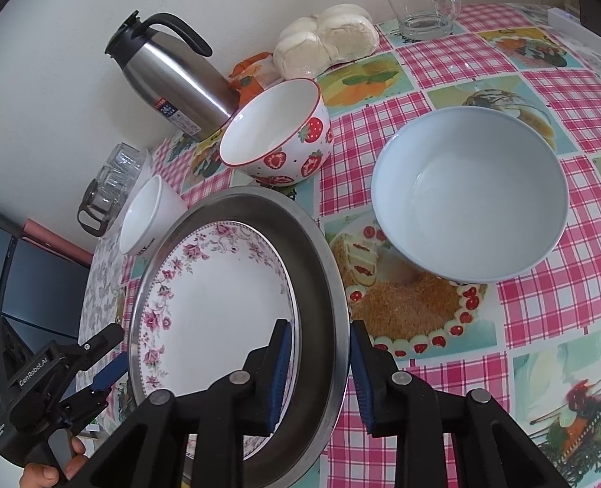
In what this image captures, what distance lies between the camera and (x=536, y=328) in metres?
0.106

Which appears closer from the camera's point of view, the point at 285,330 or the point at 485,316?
the point at 285,330

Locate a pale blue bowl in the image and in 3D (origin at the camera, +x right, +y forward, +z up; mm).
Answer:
[470, 194], at (106, 140, 33)

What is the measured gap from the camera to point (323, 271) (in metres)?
0.126

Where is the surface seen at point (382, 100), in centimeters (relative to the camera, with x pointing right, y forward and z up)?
(8.4, 24.3, 15.3)

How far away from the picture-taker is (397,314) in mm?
161

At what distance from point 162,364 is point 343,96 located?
339mm

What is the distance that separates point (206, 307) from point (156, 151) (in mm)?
584

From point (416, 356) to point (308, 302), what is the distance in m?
0.081

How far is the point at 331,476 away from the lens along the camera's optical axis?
5.18 inches

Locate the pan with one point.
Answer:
(327,281)

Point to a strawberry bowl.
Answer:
(284, 134)

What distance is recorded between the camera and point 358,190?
0.706ft

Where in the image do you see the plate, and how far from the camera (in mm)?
(219, 290), 204 mm

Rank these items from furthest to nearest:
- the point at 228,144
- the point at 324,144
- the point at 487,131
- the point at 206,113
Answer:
the point at 206,113
the point at 228,144
the point at 324,144
the point at 487,131

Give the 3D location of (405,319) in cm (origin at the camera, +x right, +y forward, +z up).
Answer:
(6.7, 15.6, -4.8)

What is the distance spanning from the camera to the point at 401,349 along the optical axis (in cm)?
14.9

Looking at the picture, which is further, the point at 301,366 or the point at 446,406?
the point at 301,366

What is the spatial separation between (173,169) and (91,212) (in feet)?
1.087

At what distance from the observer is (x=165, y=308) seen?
22.3 cm

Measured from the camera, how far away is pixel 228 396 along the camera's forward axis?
6.5 cm
